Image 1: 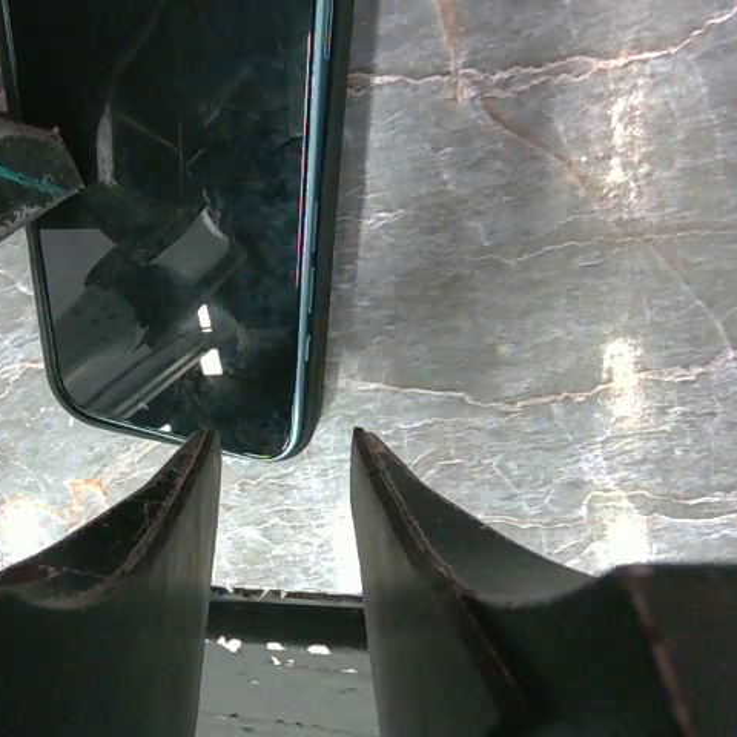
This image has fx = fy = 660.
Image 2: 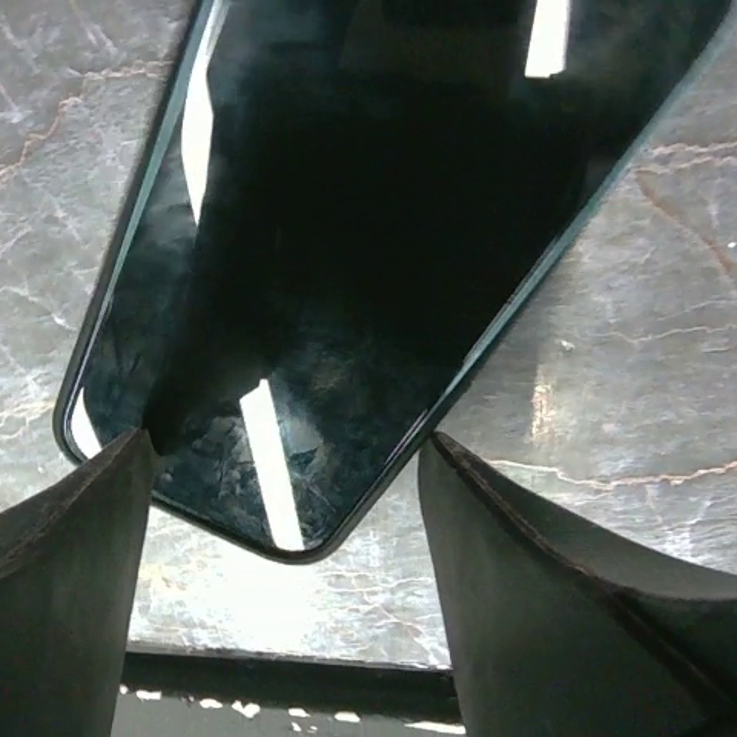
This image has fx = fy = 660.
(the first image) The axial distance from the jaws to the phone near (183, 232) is 1.6in.
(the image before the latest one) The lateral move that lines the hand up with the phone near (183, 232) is 0.9in to the left.
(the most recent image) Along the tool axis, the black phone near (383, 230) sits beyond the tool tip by 0.8in.
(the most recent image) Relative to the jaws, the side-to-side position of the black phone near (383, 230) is 0.8in to the right.
